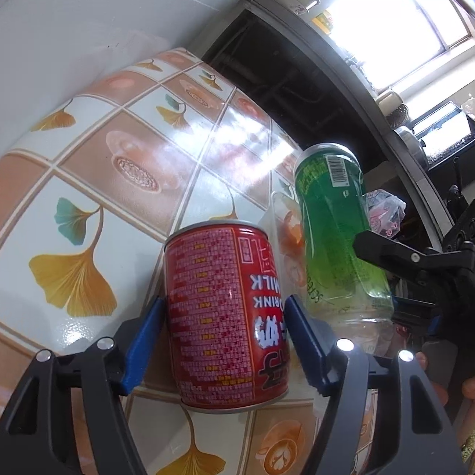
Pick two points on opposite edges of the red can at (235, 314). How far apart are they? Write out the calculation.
Real size ≈ 5.6 cm
Opposite edges: (167, 322), (282, 309)
Size in the image = √((282 - 167)² + (322 - 309)²) = 116 px
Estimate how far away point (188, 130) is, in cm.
22.9
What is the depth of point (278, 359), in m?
0.092
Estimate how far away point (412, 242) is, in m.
0.999
